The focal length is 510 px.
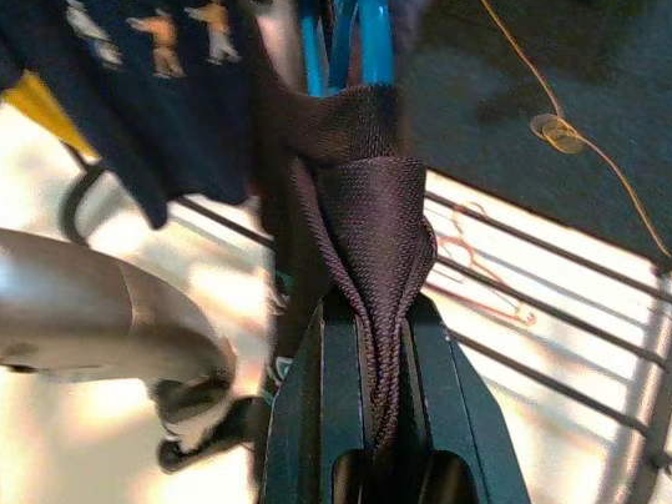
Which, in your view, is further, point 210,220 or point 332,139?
point 210,220

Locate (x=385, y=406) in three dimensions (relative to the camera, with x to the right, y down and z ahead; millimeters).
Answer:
(7, 23, 78)

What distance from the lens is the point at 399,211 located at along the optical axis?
8.9 centimetres

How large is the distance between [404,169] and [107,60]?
1.511 feet

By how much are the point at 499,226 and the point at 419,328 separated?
0.876 m

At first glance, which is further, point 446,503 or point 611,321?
point 611,321

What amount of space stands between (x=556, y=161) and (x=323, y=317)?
103.3 cm

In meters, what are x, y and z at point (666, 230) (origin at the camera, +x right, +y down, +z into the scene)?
(0.597, -0.040, 0.929)

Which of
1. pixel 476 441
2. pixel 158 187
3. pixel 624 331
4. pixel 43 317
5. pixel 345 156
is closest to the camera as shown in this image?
pixel 476 441

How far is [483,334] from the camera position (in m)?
0.863

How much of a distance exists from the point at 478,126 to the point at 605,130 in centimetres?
25.4

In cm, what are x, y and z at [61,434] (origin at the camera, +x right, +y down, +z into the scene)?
(-44.0, 29.3, 80.5)

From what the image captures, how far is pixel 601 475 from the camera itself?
76.0cm

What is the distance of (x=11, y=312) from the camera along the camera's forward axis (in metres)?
0.310

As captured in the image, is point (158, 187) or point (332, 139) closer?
point (332, 139)

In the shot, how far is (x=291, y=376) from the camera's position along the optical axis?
3.14 inches

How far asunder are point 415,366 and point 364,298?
0.014 meters

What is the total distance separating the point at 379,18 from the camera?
97 mm

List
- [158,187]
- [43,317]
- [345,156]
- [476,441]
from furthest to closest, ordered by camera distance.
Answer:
[158,187]
[43,317]
[345,156]
[476,441]

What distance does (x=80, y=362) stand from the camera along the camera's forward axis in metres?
0.382

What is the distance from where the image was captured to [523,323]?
34.17 inches

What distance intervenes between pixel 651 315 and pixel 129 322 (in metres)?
0.845

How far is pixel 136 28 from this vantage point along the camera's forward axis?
425 mm
